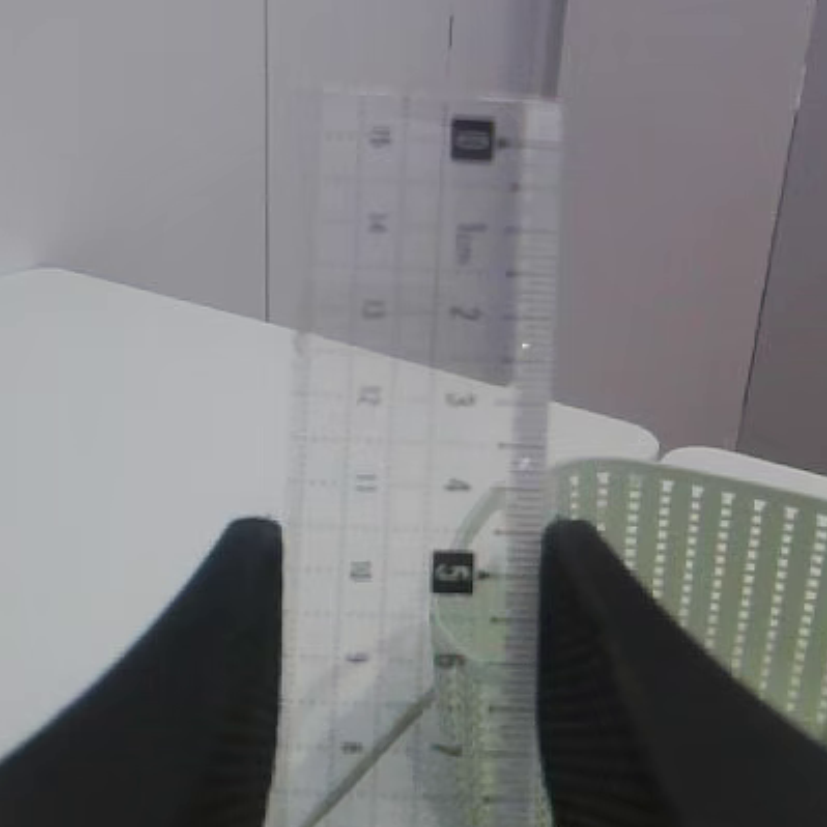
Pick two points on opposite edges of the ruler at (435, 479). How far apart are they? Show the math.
True size ≈ 2.9 cm
Opposite edges: (291, 474), (543, 484)
Apparent size = √((543 - 291)² + (484 - 474)²) = 252 px
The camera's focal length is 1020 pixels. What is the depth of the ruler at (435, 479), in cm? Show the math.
Depth = focal length · true size / apparent size = 1020 · 2.9 / 252 = 11.7 cm
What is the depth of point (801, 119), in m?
1.639
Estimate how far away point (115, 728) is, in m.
0.076
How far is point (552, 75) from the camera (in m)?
1.696
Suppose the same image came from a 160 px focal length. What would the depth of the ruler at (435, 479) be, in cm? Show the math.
Depth = focal length · true size / apparent size = 160 · 2.9 / 252 = 1.8 cm
